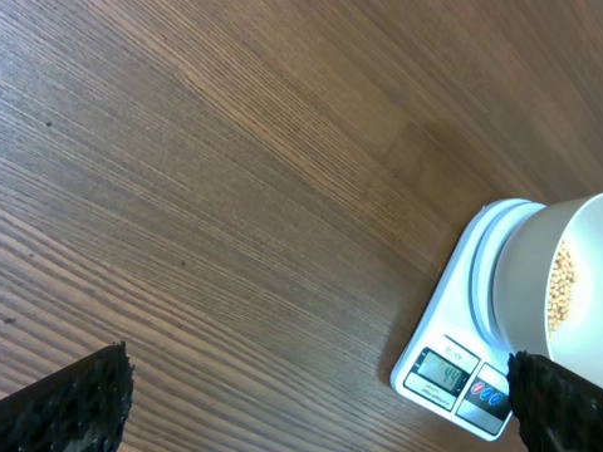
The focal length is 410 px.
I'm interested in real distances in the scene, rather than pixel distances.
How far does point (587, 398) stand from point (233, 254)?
23.6cm

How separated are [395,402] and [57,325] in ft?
0.854

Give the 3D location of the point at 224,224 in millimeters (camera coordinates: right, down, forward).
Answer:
(-52, -1, 282)

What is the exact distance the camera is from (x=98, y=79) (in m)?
0.249

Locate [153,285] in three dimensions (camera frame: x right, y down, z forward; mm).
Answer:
(-93, 38, 264)

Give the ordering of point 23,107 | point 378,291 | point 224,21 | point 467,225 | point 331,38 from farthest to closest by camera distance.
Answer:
point 467,225 > point 378,291 > point 331,38 > point 224,21 > point 23,107

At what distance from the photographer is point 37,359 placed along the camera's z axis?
23.9cm

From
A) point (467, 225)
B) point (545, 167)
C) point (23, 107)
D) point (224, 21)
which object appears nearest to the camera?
point (23, 107)

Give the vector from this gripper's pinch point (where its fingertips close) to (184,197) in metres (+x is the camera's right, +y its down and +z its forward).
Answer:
(-0.082, -0.052, 0.176)

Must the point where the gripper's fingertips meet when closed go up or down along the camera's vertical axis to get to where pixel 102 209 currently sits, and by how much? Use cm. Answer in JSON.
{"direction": "up", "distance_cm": 4.4}

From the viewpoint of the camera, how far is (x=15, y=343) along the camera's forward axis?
9.27 inches

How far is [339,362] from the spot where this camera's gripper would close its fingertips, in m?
0.239

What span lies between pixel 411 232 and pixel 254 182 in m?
0.145

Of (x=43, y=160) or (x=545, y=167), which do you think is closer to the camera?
(x=43, y=160)

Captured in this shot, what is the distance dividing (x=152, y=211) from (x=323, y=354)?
0.536 ft

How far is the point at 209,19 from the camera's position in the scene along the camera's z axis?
27.5 centimetres

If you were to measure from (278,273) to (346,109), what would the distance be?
0.137 metres

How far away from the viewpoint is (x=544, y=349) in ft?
0.904

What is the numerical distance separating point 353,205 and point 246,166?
91 mm

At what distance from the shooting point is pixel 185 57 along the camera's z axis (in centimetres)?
26.9

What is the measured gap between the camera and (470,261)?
13.68 inches

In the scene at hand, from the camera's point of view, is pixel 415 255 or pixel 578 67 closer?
pixel 415 255

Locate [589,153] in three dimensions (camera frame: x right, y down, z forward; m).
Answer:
(0.342, -0.086, 0.457)

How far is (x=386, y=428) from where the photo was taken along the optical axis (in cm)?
34.0

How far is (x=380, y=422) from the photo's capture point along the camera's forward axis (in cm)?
33.8

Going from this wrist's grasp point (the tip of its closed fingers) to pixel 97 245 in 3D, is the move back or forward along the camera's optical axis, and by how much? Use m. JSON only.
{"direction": "forward", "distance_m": 0.156}

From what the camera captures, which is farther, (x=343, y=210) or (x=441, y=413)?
(x=441, y=413)
